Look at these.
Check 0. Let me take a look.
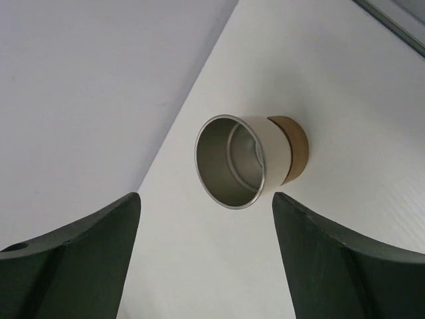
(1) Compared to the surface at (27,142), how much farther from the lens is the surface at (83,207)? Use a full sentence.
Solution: The depth of the surface at (83,207) exceeds that of the surface at (27,142) by 19 cm.
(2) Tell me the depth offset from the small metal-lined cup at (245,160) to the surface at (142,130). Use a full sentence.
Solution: The distance from the camera to the surface at (142,130) exceeds that to the small metal-lined cup at (245,160) by 11 cm.
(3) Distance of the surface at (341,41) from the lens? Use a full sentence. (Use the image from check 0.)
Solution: The estimated depth of the surface at (341,41) from the camera is 21 cm.
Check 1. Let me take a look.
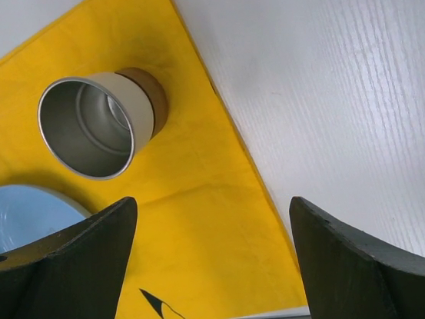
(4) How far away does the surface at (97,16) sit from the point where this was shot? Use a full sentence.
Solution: From the look of it, the surface at (97,16) is 26 cm from the camera.
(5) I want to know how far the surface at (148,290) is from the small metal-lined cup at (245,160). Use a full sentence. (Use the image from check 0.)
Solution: The distance from the surface at (148,290) to the small metal-lined cup at (245,160) is 45 cm.
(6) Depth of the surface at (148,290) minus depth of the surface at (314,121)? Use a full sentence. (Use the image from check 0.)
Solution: The range offset of the surface at (148,290) beyond the surface at (314,121) is 33 cm.
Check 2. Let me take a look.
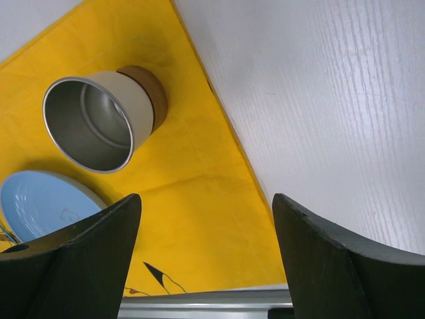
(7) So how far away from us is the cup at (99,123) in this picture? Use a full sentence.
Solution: The cup at (99,123) sits 25 cm from the camera.
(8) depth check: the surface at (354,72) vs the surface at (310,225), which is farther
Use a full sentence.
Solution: Ranking the surface at (354,72) and the surface at (310,225) by depth, the farther comes out as the surface at (354,72).
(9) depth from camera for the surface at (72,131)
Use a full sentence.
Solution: The range from the camera to the surface at (72,131) is 22 cm.
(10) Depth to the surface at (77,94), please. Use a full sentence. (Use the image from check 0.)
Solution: Relative to the camera, the surface at (77,94) sits at a depth of 26 cm.
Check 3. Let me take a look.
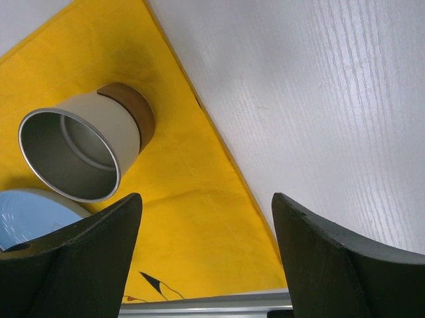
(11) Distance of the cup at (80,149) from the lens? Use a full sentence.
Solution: The depth of the cup at (80,149) is 23 cm.
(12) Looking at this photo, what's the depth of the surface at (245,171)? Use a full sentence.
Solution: Relative to the camera, the surface at (245,171) sits at a depth of 26 cm.
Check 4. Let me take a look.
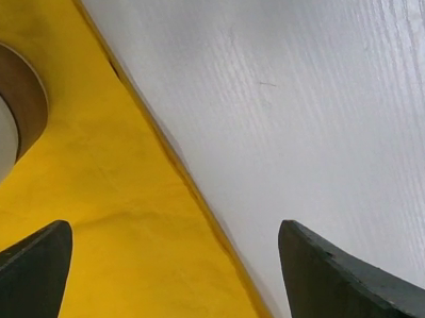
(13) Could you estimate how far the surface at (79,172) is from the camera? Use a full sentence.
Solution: The distance between the lens and the surface at (79,172) is 25 cm.
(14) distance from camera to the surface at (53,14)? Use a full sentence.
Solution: In this image, the depth of the surface at (53,14) is roughly 20 cm.
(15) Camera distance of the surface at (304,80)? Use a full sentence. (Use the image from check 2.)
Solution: Along the camera's viewing axis, the surface at (304,80) is 22 cm out.
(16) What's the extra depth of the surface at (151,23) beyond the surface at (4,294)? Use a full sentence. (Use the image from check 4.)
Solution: Measured from the camera, the surface at (151,23) sits behind the surface at (4,294) by 11 cm.
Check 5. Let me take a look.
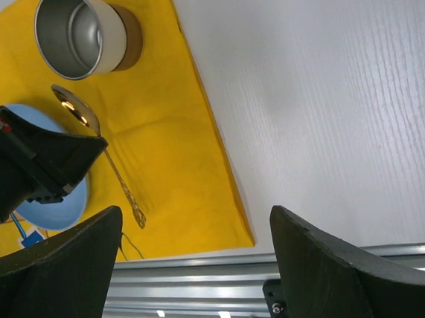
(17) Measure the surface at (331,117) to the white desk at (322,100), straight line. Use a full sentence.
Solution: The Euclidean distance from the surface at (331,117) to the white desk at (322,100) measures 2 cm.
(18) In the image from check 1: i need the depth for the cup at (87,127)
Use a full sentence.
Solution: The cup at (87,127) lies at roughly 27 cm from the camera.
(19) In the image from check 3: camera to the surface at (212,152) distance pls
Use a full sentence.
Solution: The z-distance from the camera to the surface at (212,152) is 25 cm.
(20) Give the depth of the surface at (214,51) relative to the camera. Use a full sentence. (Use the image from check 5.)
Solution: The camera sees the surface at (214,51) at a depth of 31 cm.
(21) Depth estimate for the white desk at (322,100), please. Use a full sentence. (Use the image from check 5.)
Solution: The white desk at (322,100) sits 29 cm from the camera.
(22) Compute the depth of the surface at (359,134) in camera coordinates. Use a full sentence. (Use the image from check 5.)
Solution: The photo places the surface at (359,134) at a depth of 29 cm.
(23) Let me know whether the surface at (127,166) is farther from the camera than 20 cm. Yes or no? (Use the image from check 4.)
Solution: Yes
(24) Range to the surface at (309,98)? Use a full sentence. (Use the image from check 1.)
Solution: The range from the camera to the surface at (309,98) is 25 cm.
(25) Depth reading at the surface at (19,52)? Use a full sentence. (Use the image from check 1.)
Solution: From where the picture was taken, the surface at (19,52) is about 29 cm away.
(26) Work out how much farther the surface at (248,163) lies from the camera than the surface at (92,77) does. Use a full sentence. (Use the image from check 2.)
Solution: Behind the surface at (92,77), at a greater camera distance, sits the surface at (248,163), by 9 cm.
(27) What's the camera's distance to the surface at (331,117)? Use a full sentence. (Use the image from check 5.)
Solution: The z-distance from the camera to the surface at (331,117) is 29 cm.
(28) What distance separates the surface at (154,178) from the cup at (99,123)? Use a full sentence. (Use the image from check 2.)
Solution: The 3D distance between the surface at (154,178) and the cup at (99,123) comes to 9 cm.
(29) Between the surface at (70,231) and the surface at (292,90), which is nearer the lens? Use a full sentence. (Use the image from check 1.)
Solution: Of the surface at (292,90) and the surface at (70,231), the one in front from the camera's view is the surface at (70,231).
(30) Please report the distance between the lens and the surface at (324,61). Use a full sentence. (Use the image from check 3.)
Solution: The surface at (324,61) is at a depth of 19 cm.
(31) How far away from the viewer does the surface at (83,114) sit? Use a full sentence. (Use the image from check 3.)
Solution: The scene depth at the surface at (83,114) is 17 cm.
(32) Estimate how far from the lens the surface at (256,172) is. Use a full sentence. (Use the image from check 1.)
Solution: The z-distance from the camera to the surface at (256,172) is 29 cm.
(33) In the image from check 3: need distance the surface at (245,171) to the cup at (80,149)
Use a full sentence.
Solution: The actual distance between the surface at (245,171) and the cup at (80,149) is close to 15 cm.
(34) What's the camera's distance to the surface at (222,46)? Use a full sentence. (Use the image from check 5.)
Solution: The surface at (222,46) has a depth from the camera of 30 cm.
